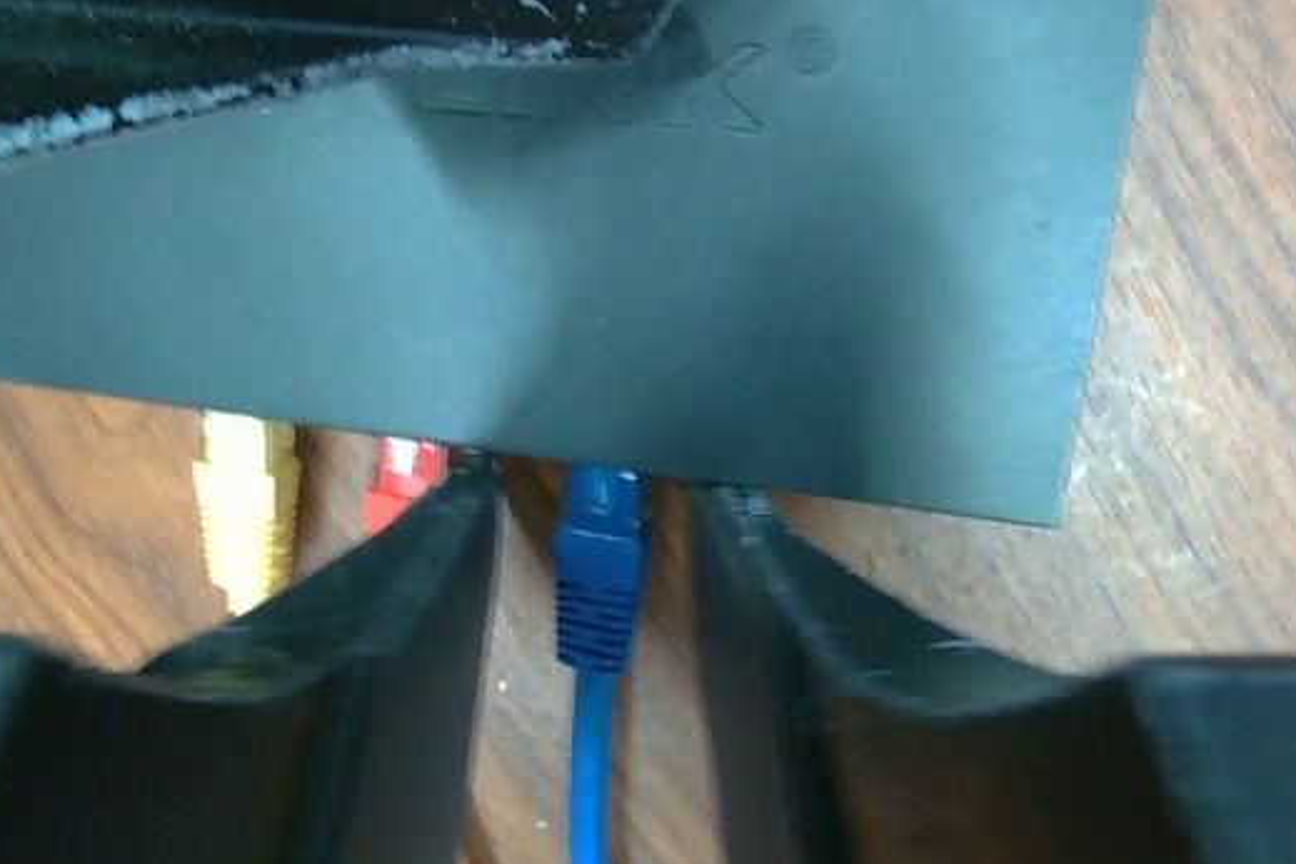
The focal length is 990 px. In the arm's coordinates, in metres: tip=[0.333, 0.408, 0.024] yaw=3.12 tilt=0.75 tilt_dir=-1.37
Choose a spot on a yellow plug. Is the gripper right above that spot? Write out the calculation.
Yellow plug: pixel (248, 473)
Spot straight below the gripper: (582, 470)
Offset right in the picture ~ -0.053 m
Offset up in the picture ~ -0.001 m
Picture right, in the arm's axes = (cos(yaw), sin(yaw)) = (cos(3.12), sin(3.12)) = (-1.000, 0.022)
Picture up, in the arm's axes = (-sin(yaw), cos(yaw)) = (-0.022, -1.000)
Move = offset right * picture right + offset up * picture up = -0.053 * (-1.000, 0.022) + (-0.001) * (-0.022, -1.000) = (0.053, 0.000) m
New position = tip + move = (0.333, 0.408) + (0.053, 0.000) = (0.386, 0.408) m
Distance to move = sqrt(0.053**2 + 0.000**2) = 0.053 m
Lined up (within 0.02 m)? 0.053 >= 0.02, so no
